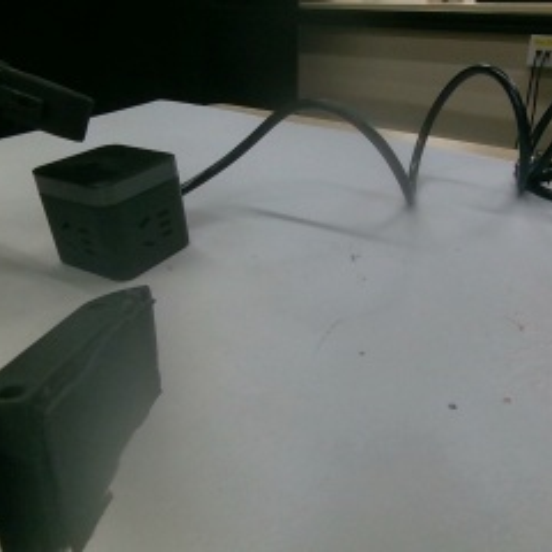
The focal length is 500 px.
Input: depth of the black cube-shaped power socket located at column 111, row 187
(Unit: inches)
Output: The depth is 9.8 inches.
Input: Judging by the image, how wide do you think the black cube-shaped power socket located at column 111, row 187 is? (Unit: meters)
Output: Something like 0.074 meters.
